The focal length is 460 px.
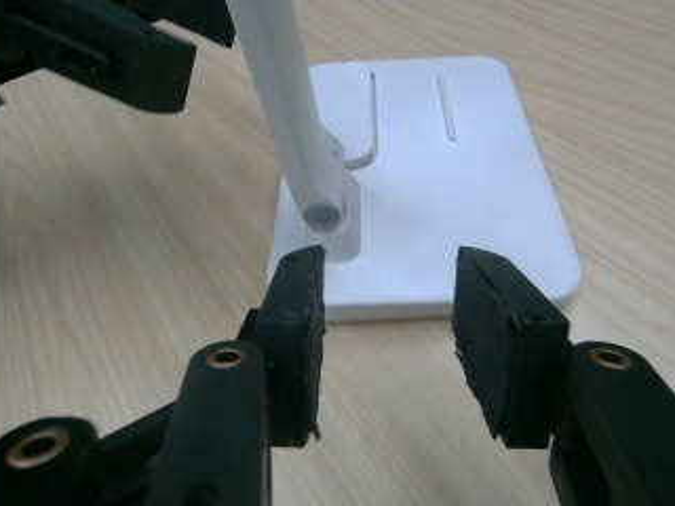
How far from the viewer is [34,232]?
246 millimetres

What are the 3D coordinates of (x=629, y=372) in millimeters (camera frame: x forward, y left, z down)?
(63, -41, 17)

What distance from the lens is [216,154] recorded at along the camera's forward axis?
265 mm

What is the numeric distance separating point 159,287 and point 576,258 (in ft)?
0.591

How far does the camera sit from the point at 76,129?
30.3cm

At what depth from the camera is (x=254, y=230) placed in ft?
0.736

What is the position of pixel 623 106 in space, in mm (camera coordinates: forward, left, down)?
(243, -156, -80)

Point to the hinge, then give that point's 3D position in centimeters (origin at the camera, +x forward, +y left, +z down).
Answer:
[325, 211], at (17.7, 0.4, -1.6)

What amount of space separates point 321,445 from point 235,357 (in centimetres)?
10.5

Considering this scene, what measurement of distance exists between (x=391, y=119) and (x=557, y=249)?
0.365ft

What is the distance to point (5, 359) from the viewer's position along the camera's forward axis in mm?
198

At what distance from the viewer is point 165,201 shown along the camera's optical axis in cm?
24.7

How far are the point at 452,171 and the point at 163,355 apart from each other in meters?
0.152

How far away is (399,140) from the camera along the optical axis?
23.4cm

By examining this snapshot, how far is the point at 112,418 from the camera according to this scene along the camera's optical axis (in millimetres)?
175

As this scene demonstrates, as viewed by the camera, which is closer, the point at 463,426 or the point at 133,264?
the point at 463,426

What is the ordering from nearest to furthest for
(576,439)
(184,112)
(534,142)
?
1. (576,439)
2. (534,142)
3. (184,112)

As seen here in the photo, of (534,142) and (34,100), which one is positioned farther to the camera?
(34,100)
